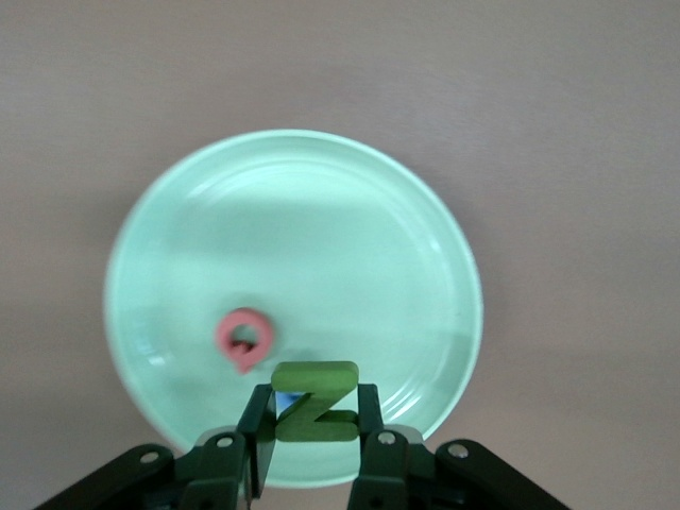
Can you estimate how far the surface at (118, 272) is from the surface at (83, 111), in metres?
0.091 metres
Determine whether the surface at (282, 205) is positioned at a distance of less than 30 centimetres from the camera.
yes
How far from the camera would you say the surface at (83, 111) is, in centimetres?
22.2 centimetres
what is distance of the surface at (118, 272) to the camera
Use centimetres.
21.4 centimetres
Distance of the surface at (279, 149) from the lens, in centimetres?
20.8 centimetres
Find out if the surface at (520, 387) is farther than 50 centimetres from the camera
no
